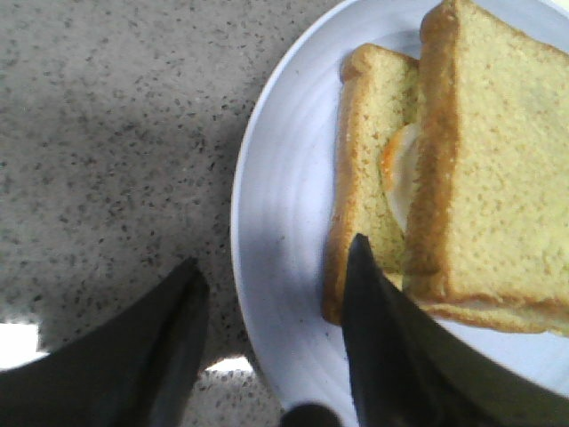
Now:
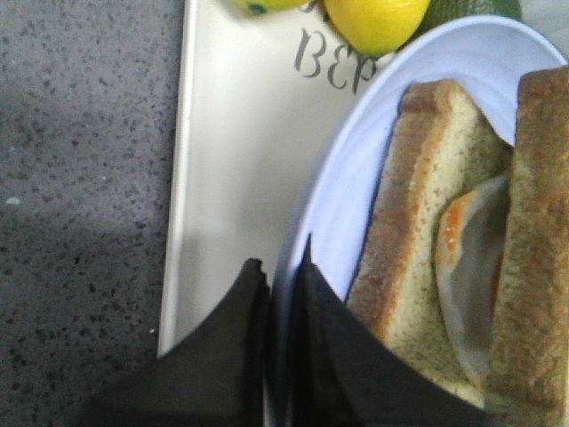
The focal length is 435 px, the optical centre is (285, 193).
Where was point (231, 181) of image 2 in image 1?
out of view
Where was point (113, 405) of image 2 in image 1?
on the gripper
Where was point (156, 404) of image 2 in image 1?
on the gripper
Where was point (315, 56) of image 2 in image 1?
out of view
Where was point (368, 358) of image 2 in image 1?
on the gripper
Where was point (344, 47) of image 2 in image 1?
out of view
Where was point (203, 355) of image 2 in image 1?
on the gripper
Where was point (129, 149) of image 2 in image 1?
out of view
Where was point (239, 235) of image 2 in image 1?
out of view
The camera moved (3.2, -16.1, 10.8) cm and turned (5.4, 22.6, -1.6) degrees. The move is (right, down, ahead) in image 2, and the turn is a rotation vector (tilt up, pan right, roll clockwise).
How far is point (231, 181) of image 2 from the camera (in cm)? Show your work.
Match in image 1: out of view, so can't triangulate
Estimated depth ≈ 18.4 cm
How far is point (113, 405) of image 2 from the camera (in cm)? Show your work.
Match in image 1: it moves with the camera, so can't triangulate
Estimated depth ≈ 5.7 cm
